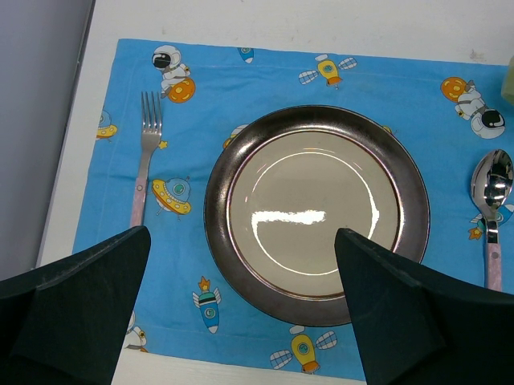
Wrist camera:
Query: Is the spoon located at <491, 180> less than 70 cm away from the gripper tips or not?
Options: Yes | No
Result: Yes
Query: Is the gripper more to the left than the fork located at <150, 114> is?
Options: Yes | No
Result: No
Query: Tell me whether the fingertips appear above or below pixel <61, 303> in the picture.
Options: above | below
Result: above
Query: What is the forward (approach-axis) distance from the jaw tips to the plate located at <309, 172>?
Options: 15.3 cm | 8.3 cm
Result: 15.3 cm
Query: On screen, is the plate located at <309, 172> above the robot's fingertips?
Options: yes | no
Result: yes
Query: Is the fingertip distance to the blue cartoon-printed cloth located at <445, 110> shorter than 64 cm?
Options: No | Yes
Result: Yes
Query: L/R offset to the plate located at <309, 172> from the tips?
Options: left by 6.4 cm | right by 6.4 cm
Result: right by 6.4 cm
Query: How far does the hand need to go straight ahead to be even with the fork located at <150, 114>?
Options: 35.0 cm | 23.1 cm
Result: 23.1 cm
